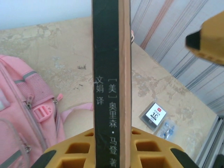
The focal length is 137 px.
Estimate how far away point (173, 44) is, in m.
0.598
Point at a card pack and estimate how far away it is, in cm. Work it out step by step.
Pixel: (154, 115)
Endpoints: (146, 109), (161, 123)
Span in pixels = sqrt((161 - 146)**2 + (123 - 109)**2) = 21 px
Physical span ~ 6.0 cm
Distance = focal length * physical span / span in pixels = 137 * 6.0 / 21 = 39.1 cm
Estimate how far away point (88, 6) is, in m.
0.688
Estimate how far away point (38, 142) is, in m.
0.254
